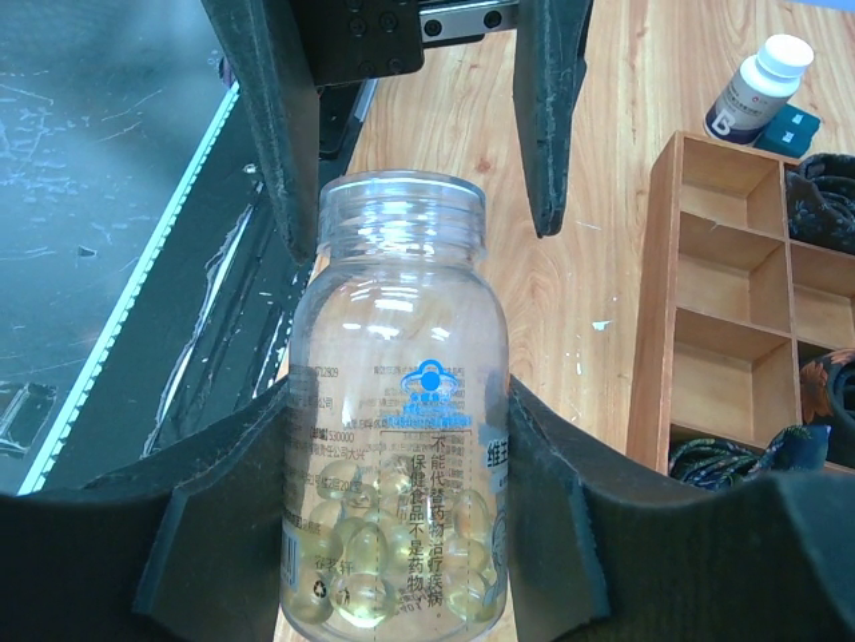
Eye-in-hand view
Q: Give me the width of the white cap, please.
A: 38 millimeters.
